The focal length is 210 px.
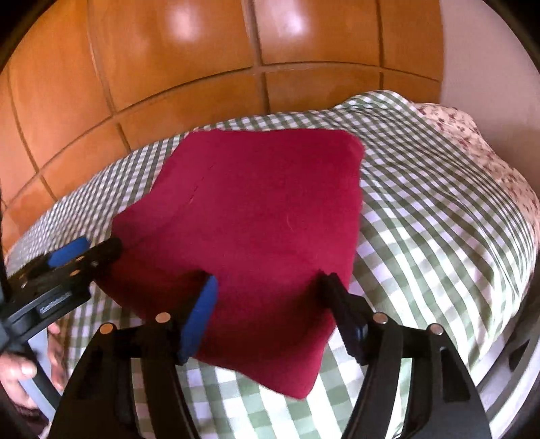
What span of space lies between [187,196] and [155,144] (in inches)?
15.80

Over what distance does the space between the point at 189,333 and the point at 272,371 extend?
0.05 meters

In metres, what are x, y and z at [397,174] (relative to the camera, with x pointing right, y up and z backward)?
(0.200, 0.081, -0.274)

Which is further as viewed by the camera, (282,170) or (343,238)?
(282,170)

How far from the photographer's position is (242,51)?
36.5cm

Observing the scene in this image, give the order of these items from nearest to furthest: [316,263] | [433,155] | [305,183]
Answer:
[316,263]
[305,183]
[433,155]

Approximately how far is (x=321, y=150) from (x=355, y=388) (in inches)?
8.24

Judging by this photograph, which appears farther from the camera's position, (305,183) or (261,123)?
(261,123)

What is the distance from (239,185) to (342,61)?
54.8 cm

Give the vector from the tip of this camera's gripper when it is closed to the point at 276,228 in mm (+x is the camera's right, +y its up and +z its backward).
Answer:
(3, 35, -9)

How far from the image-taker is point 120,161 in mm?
421

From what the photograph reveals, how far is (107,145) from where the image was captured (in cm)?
41.5

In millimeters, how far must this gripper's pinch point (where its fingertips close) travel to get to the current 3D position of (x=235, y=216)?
54

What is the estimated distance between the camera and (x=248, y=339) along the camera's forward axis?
98 mm

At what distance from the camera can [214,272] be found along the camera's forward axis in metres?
0.12

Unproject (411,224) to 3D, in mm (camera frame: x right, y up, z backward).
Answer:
(161, 1, -196)

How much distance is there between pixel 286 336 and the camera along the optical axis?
9.8 cm

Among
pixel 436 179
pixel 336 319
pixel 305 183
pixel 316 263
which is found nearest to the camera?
pixel 336 319

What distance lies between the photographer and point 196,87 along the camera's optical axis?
0.41 metres

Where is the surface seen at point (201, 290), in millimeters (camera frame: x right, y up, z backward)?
(-33, -31, -93)

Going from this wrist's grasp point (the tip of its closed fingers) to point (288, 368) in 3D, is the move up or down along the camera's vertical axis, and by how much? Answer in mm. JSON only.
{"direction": "down", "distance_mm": 36}

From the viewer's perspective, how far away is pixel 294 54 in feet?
1.29

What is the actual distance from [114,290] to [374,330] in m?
0.17

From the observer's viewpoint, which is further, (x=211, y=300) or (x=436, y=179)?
(x=436, y=179)

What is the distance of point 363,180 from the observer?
251 mm

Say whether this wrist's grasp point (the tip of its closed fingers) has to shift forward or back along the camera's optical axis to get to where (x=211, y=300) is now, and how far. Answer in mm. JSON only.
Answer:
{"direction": "back", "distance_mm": 28}

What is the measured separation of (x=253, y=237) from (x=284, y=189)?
49mm
